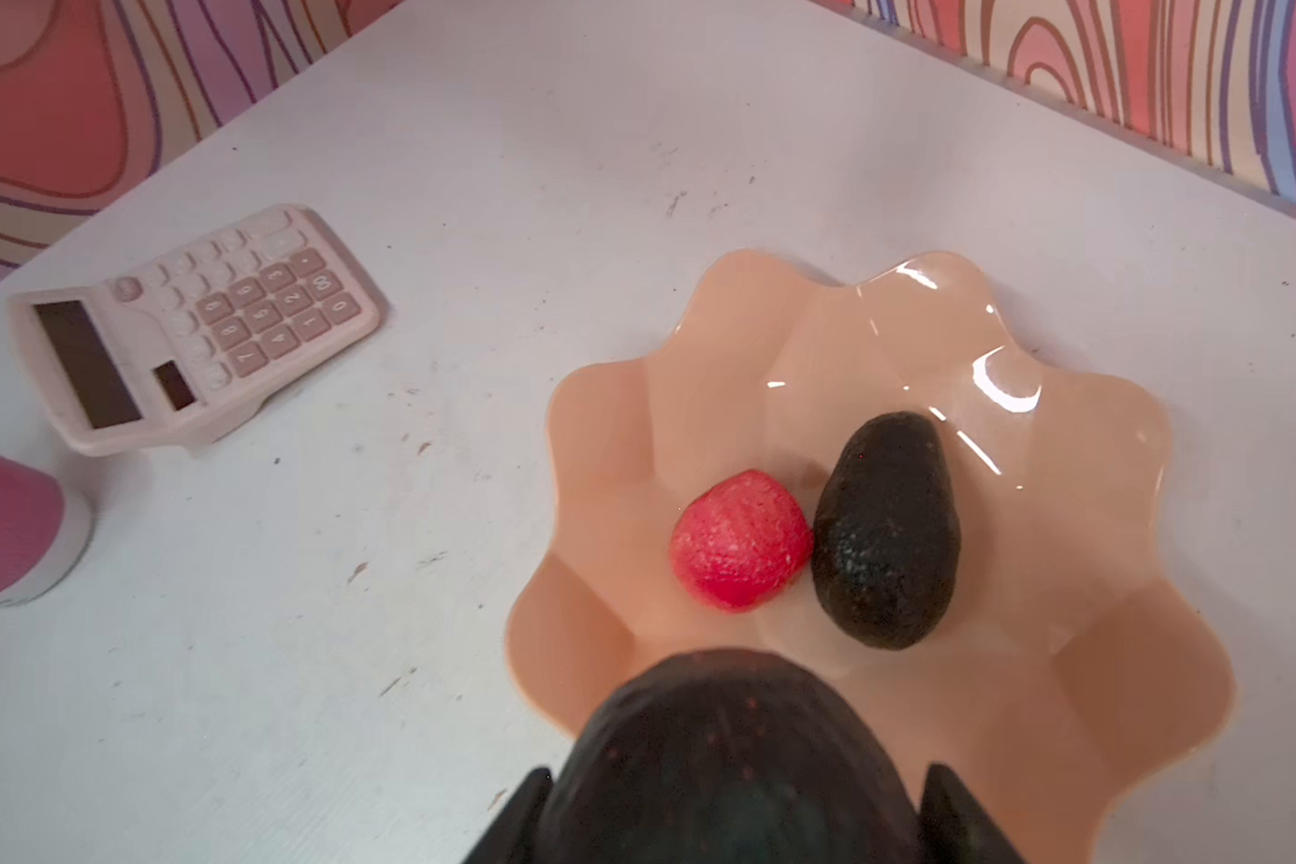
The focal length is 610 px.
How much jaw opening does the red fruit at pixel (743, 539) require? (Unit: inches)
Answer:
I'd put it at 2.1 inches.
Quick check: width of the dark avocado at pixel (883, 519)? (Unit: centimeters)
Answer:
Close to 5.6 centimeters.
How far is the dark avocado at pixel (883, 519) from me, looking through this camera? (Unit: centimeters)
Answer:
Around 23.6 centimeters.
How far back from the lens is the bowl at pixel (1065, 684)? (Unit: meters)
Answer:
Around 0.231 meters.
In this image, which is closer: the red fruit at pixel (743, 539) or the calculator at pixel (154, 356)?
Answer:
It's the red fruit.
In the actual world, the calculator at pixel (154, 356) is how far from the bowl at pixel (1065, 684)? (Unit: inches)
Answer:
Approximately 18.1 inches.
